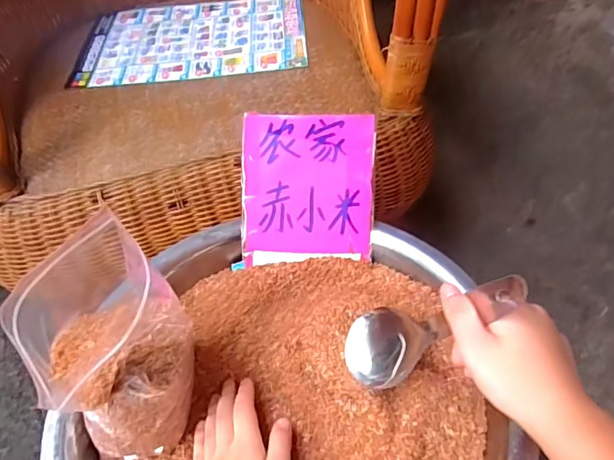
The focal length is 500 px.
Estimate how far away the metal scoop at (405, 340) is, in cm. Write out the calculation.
Opposite edges: (358, 382), (521, 275)
Physical span ≈ 15.7 cm
Span in the image = √((521 - 358)² + (382 - 275)²) = 195 px
Distance = focal length × physical span / span in the image = 500 × 15.7 / 195 = 40.3 cm
